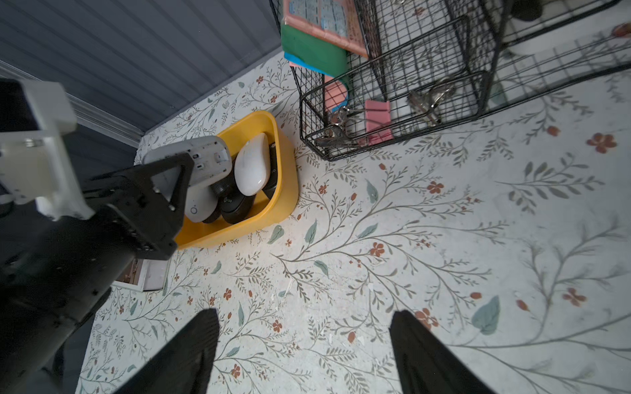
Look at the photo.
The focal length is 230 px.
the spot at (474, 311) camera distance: 21.4cm
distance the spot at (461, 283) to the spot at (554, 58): 22.9cm
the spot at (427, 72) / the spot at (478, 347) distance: 28.8cm
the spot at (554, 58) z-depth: 23.3cm
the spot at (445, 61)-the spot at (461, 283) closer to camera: the spot at (461, 283)
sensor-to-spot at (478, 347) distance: 20.7cm
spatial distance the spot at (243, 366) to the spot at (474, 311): 28.7cm
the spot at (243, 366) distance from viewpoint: 30.8cm
